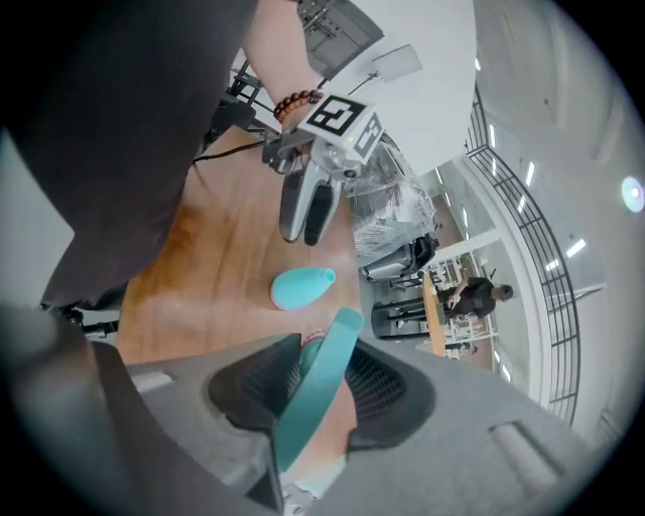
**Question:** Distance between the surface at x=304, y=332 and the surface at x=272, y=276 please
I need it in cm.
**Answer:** 15.0 cm

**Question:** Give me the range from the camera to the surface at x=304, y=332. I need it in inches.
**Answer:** 13.3 in

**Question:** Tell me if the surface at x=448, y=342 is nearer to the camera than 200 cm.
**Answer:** Nope

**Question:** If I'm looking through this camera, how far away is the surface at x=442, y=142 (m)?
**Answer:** 1.527 m

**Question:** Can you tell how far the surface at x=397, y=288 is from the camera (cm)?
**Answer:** 227.7 cm

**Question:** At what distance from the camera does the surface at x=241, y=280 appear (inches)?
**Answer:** 11.0 in

